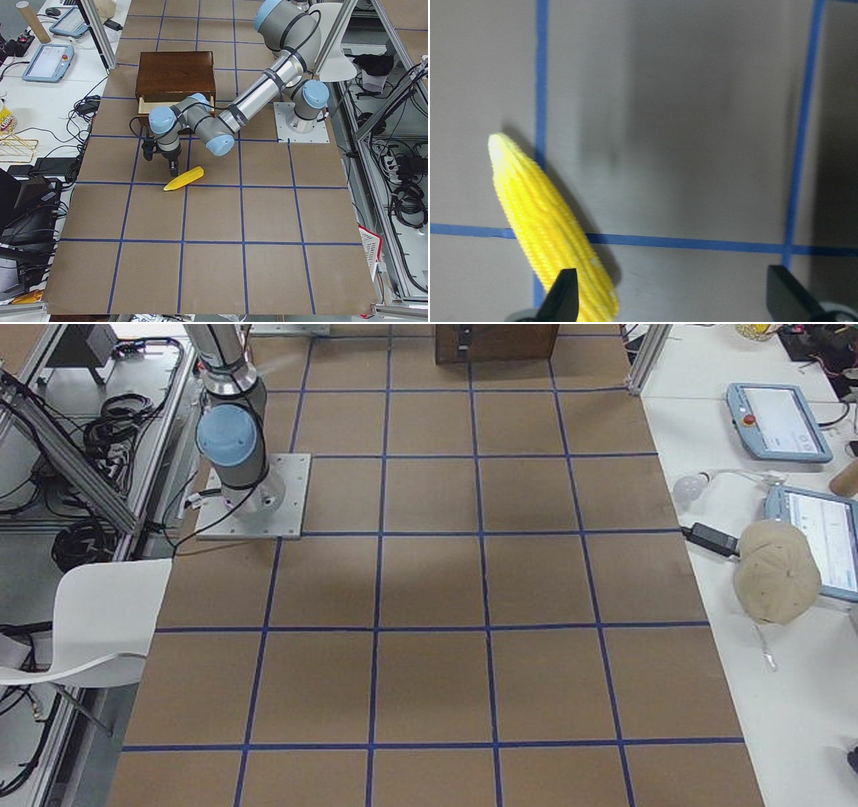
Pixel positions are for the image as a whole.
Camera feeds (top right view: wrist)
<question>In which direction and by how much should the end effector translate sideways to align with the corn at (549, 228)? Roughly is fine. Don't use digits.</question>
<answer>Left: nine centimetres</answer>
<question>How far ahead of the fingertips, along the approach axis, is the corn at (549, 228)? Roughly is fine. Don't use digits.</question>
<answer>Nine centimetres</answer>
